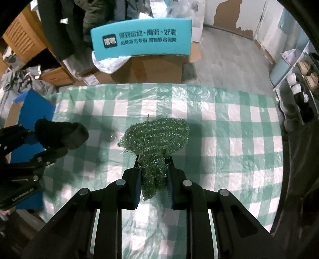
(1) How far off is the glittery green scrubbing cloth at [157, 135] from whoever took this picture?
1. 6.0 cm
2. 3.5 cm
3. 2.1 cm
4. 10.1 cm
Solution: 4
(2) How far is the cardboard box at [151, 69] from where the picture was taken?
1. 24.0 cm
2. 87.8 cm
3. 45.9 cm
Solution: 3
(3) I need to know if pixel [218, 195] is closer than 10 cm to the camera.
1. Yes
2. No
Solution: 1
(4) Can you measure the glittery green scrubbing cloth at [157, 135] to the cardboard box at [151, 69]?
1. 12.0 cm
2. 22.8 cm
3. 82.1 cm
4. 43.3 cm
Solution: 4
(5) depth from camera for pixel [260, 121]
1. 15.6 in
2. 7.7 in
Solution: 2
